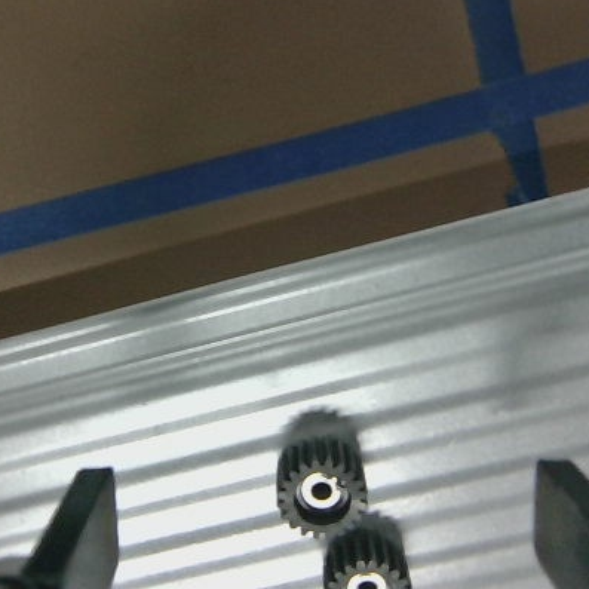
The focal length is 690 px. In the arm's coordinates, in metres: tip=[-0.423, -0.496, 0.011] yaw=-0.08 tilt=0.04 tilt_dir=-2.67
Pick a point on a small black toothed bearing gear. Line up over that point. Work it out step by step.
Small black toothed bearing gear: at (364, 555)
Going straight down, the gripper lands at: (322, 482)
Error right in the picture ≈ 0.010 m
Error up in the picture ≈ -0.019 m
Picture right, in the arm's axes = (cos(yaw), sin(yaw)) = (cos(-0.08), sin(-0.08)) = (0.997, -0.080)
Picture up, in the arm's axes = (-sin(yaw), cos(yaw)) = (0.080, 0.997)
Move = error right × picture right + error up × picture up = 0.010 × (0.997, -0.080) + (-0.019) × (0.080, 0.997) = (0.008, -0.020) m
Target = tip + move = (-0.423, -0.496) + (0.008, -0.020) = (-0.415, -0.516) m
Length of the move = √(0.008² + (-0.020)²) = 0.022 m
Already lined up (within 0.02 m)? 0.022 ≥ 0.02, so no
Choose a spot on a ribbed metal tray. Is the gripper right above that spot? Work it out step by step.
Ribbed metal tray: at (566, 325)
Going straight down, the gripper lands at: (322, 482)
Error right in the picture ≈ 0.058 m
Error up in the picture ≈ 0.036 m
Picture right, in the arm's axes = (cos(yaw), sin(yaw)) = (cos(-0.08), sin(-0.08)) = (0.997, -0.080)
Picture up, in the arm's axes = (-sin(yaw), cos(yaw)) = (0.080, 0.997)
Move = error right × picture right + error up × picture up = 0.058 × (0.997, -0.080) + 0.036 × (0.080, 0.997) = (0.061, 0.031) m
Target = tip + move = (-0.423, -0.496) + (0.061, 0.031) = (-0.362, -0.465) m
Length of the move = √(0.061² + 0.031²) = 0.068 m
Lined up (within 0.02 m)? 0.068 ≥ 0.02, so no
